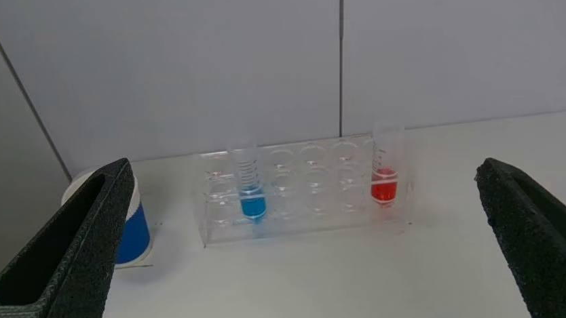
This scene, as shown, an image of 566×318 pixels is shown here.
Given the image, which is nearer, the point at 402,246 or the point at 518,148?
the point at 402,246

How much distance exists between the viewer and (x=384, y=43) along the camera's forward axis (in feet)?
1.822

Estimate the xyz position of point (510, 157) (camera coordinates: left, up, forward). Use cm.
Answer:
(-30.2, 0.1, 59.0)

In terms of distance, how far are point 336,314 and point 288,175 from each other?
19.6 centimetres

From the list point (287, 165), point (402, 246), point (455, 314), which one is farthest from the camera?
point (287, 165)

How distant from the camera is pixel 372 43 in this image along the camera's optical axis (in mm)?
554

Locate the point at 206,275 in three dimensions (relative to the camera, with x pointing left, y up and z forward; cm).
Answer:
(8.5, -13.0, 47.7)

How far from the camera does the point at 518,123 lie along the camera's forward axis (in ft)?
2.131

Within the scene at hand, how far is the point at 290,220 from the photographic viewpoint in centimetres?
51.9

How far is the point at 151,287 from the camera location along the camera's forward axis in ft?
1.540

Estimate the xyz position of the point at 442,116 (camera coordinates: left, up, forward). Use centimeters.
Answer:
(-23.2, 6.1, 64.8)

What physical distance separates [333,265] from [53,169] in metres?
0.484

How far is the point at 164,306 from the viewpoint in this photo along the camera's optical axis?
0.448 m

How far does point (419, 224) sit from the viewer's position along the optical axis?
0.510 m

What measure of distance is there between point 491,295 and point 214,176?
1.142 feet

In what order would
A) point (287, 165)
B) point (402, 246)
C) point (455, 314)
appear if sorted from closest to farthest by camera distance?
1. point (455, 314)
2. point (402, 246)
3. point (287, 165)

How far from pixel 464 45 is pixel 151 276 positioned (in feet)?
1.567

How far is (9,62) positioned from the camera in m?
0.551

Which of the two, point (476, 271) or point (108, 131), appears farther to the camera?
point (108, 131)

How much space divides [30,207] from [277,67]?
1.668 feet

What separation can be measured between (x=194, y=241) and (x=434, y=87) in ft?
1.243

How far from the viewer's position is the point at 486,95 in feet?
2.065
